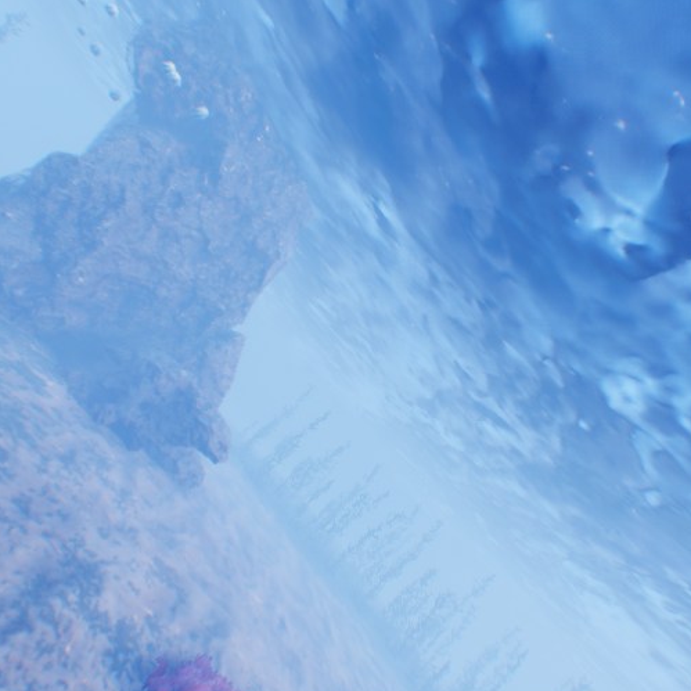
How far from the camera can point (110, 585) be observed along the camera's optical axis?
9.27 m

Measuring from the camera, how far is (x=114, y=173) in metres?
16.6

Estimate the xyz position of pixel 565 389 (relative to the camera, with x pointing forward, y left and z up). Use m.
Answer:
(14.82, -7.67, -1.56)

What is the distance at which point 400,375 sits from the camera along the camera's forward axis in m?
30.9

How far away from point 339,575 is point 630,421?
28.0 meters

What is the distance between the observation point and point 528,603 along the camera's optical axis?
5472 centimetres

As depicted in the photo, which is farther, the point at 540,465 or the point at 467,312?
the point at 540,465

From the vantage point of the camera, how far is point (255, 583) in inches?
652

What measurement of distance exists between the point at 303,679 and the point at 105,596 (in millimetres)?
8095

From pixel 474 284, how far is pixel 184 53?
13.9m

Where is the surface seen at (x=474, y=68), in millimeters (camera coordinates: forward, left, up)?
(9741, -2800, 5897)

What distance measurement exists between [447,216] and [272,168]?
1019cm

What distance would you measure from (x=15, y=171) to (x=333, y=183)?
53419mm

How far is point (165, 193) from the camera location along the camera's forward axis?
1786 centimetres

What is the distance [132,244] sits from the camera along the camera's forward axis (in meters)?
17.6

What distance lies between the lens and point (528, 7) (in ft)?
26.3

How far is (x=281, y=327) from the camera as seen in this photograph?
65563 millimetres

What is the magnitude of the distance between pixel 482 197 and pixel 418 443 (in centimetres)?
3299

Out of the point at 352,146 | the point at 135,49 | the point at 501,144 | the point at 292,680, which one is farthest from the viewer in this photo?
the point at 135,49

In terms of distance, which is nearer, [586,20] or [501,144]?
[586,20]

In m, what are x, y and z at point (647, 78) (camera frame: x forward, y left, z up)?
(7.09, -4.86, 4.26)

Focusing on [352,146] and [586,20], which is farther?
[352,146]

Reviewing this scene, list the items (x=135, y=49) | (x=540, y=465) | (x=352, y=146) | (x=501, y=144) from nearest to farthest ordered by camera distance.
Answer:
(x=501, y=144) → (x=352, y=146) → (x=135, y=49) → (x=540, y=465)
